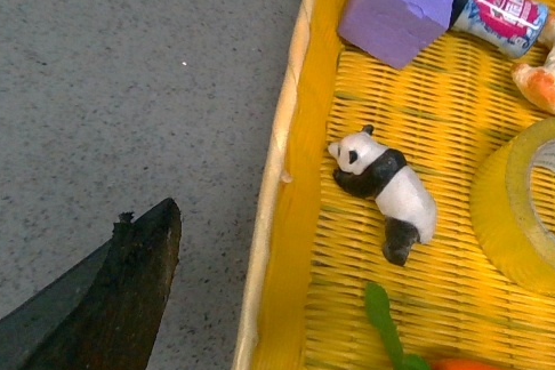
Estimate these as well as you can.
remaining fingertip advance to the basket at pixel (308, 345)? Use a full sentence. Projected onto the approach axis, the distance from the fingertips to the basket at pixel (308, 345) comes to 3.2 inches.
in gripper-cam coordinates, is the basket at pixel (308, 345) an up move or a down move? Use a full sentence. To face the basket at pixel (308, 345) head-on, the arm should shift in its camera frame down.
Before grasping the basket at pixel (308, 345), does the gripper need to go left? Reply YES or NO. YES.
